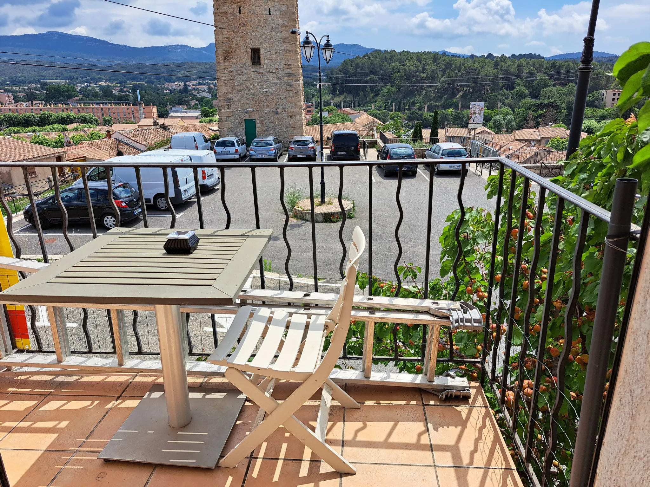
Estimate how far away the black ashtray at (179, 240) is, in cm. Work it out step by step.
Edge pixels: (164, 243), (198, 244)
Physical size ≈ 13.8 cm
Size in the image = √((198 − 164)² + (244 − 243)²) = 34 px
Focal length ≈ 440 px
Distance from the camera = focal length × physical size / size in the image = 440 × 13.8 / 34 = 178.6 cm
